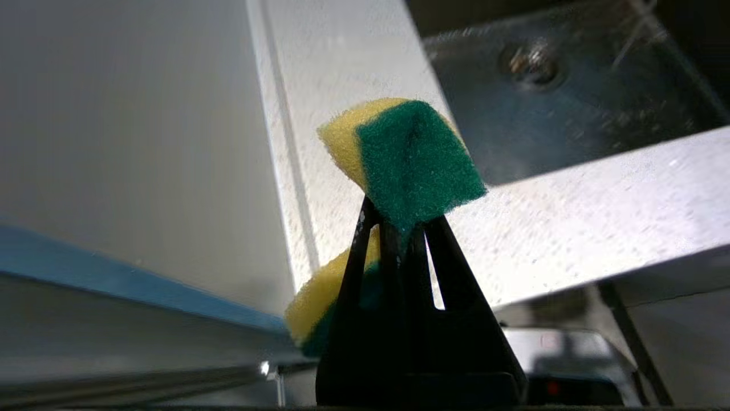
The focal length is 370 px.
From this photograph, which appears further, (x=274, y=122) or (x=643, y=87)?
(x=643, y=87)

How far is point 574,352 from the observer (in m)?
0.857

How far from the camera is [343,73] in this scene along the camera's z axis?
0.364 metres

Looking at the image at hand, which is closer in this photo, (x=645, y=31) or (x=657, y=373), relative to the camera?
(x=645, y=31)

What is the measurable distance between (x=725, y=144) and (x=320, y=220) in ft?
1.192

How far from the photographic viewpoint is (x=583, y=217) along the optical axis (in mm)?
310

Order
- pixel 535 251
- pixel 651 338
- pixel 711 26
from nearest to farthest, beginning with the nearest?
pixel 535 251 < pixel 711 26 < pixel 651 338

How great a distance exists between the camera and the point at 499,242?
0.309 m

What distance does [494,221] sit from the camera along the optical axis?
315 mm

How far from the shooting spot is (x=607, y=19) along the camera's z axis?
25.91 inches

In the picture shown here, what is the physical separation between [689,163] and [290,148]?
350 mm

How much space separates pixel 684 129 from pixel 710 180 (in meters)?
0.343

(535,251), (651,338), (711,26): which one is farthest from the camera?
(651,338)

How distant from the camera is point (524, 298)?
0.292m

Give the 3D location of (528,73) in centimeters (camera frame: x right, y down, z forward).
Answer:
(28.0, -23.6, 63.0)

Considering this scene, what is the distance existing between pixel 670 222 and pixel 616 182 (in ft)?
0.168

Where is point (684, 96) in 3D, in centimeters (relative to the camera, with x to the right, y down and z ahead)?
(51.5, -18.5, 58.9)

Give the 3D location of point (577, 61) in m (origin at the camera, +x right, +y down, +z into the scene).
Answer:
(0.366, -0.258, 0.632)

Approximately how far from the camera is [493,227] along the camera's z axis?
0.313 meters

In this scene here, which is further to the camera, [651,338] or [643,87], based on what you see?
[651,338]

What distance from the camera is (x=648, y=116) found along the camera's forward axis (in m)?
0.584

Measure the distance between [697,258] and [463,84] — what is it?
0.431 m

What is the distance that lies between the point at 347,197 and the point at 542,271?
0.565 ft
